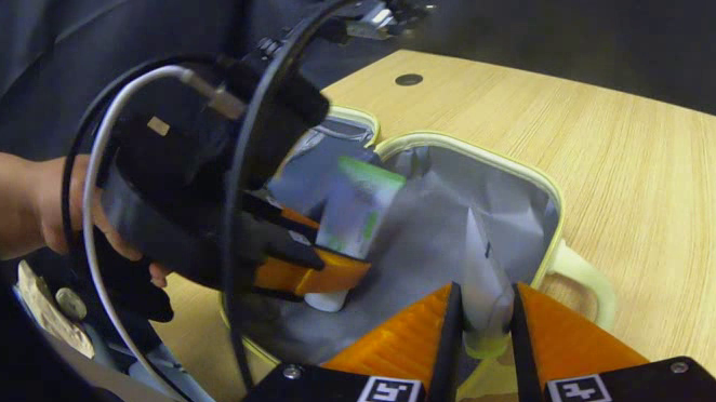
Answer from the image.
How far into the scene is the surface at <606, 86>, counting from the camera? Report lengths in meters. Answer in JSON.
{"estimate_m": 0.446}

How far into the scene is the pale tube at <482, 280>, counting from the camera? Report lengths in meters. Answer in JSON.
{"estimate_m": 0.124}

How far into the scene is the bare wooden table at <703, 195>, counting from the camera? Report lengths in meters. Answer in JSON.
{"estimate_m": 0.262}

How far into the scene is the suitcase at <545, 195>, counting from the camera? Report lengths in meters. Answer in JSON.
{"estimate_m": 0.283}

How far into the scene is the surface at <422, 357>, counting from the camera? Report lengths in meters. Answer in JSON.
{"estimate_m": 0.096}

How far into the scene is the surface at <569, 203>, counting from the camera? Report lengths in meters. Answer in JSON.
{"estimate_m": 0.332}

